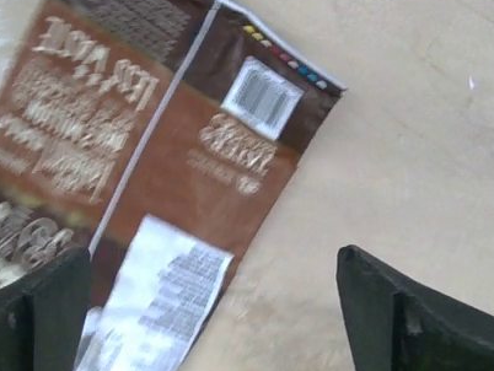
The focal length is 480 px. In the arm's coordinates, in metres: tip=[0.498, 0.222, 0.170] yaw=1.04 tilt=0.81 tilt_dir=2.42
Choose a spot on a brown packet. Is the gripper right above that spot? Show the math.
Brown packet: at (152, 121)
Where the gripper would land: (167, 208)
Error right in the picture ≈ -0.008 m
Error up in the picture ≈ 0.051 m
Picture right, in the arm's axes = (cos(yaw), sin(yaw)) = (cos(1.04), sin(1.04)) = (0.506, 0.862)
Picture up, in the arm's axes = (-sin(yaw), cos(yaw)) = (-0.862, 0.506)
Move = error right * picture right + error up * picture up = -0.008 * (0.506, 0.862) + 0.051 * (-0.862, 0.506) = (-0.048, 0.019) m
Target = tip + move = (0.498, 0.222) + (-0.048, 0.019) = (0.450, 0.241) m
Length of the move = sqrt((-0.048)^2 + 0.019^2) = 0.052 m
Lined up (within 0.02 m)? 0.052 >= 0.02, so no
